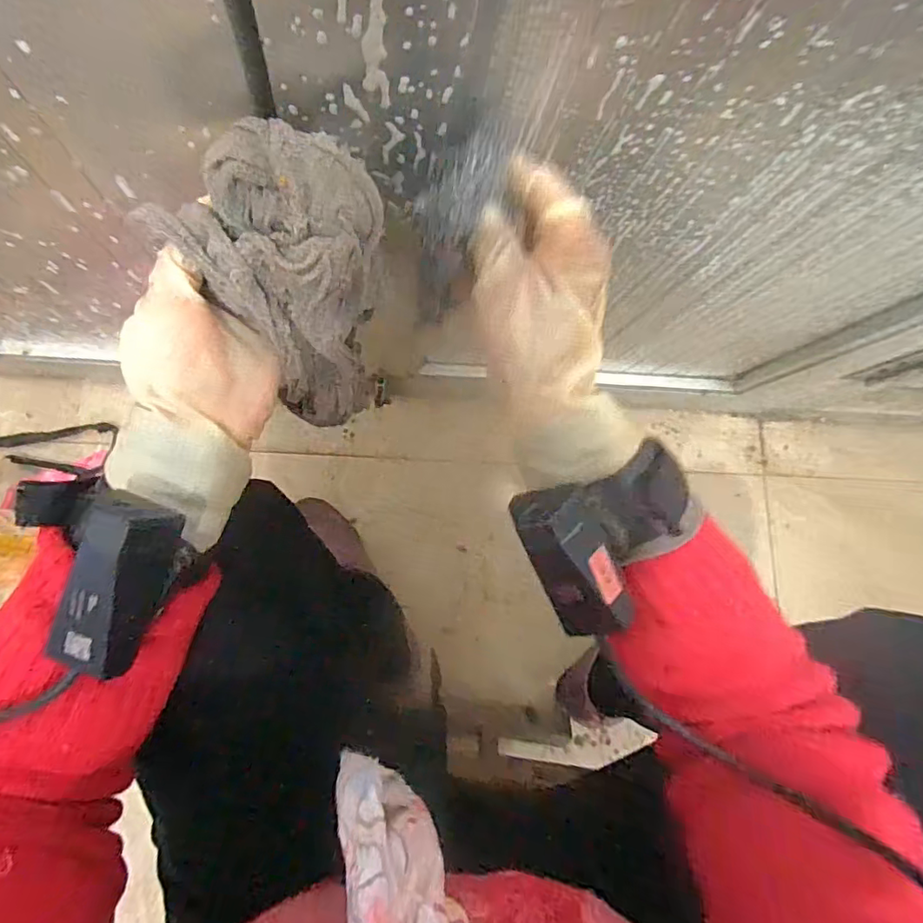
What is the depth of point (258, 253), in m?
0.22
